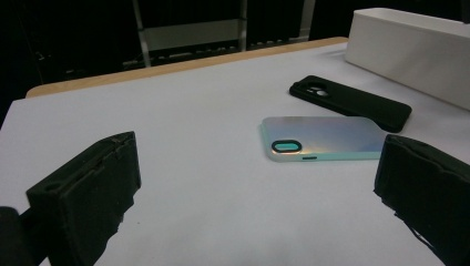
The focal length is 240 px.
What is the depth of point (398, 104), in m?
0.345
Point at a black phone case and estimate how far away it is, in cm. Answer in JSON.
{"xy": [348, 101], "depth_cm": 35.0}
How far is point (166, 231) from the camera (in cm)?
19.3
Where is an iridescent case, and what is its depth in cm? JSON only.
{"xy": [303, 137], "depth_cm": 27.9}
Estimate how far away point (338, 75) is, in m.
0.445
